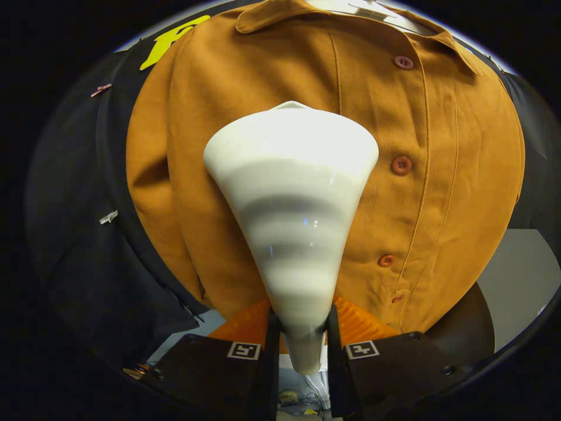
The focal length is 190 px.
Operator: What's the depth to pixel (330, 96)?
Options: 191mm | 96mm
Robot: 96mm
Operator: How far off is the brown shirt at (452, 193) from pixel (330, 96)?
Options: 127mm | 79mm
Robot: 127mm
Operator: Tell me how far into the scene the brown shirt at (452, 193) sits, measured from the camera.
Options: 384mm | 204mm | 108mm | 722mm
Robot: 108mm
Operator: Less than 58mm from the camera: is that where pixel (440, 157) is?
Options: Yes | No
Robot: No
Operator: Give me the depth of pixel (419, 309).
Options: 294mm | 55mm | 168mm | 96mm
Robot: 168mm
